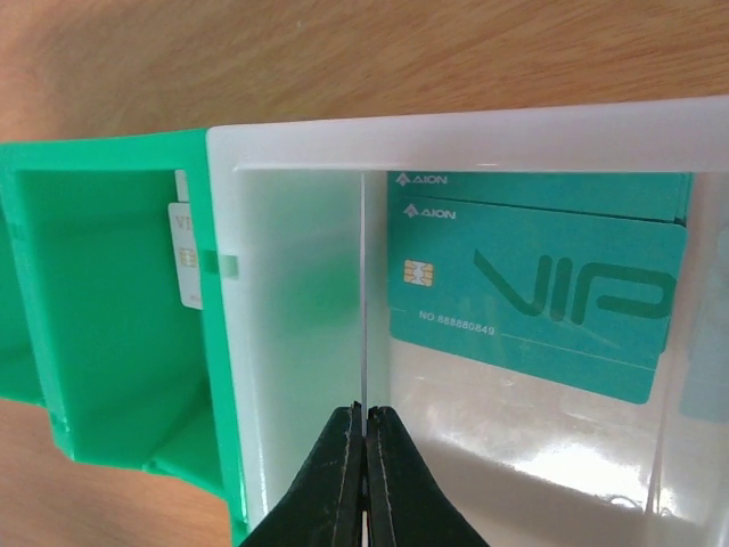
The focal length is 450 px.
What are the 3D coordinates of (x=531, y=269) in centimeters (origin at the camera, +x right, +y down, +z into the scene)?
(5.3, 0.0, 13.9)

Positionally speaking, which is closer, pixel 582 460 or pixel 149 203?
pixel 582 460

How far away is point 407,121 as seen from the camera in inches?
3.35

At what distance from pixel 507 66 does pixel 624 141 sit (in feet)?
0.290

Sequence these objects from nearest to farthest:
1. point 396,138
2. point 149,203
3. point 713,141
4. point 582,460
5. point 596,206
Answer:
point 713,141 < point 396,138 < point 596,206 < point 582,460 < point 149,203

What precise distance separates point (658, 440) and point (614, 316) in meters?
0.050

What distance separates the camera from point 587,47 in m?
0.131

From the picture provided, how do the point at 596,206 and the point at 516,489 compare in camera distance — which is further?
the point at 516,489

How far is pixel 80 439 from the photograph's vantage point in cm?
20.2

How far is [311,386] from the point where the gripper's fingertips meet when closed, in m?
0.050

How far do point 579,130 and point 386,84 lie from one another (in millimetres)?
109

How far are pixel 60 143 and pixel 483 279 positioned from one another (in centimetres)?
15.1

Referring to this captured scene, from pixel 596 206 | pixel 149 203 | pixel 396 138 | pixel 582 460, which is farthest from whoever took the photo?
pixel 149 203

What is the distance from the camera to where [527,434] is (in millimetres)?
168

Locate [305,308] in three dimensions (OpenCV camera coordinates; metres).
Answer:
(-0.017, 0.011, 0.135)

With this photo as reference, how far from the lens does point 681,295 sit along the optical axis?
0.126 metres

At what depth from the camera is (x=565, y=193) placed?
129 millimetres

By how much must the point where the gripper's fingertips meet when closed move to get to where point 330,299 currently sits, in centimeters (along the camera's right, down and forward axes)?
(-1.0, -2.5, 5.0)

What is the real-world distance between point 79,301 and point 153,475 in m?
0.207

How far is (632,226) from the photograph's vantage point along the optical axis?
12.2 centimetres

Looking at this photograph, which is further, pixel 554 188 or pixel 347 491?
pixel 554 188

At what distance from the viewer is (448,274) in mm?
154

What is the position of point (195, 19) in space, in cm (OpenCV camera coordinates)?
(-7.8, -11.7, 20.8)

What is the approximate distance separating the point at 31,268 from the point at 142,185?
0.192 feet

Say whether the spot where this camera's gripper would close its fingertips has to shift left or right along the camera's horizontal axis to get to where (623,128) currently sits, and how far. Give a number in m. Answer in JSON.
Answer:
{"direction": "right", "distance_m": 0.039}

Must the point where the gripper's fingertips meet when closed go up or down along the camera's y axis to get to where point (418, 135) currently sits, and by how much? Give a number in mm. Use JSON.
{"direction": "up", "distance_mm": 59}

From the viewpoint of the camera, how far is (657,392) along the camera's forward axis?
140mm
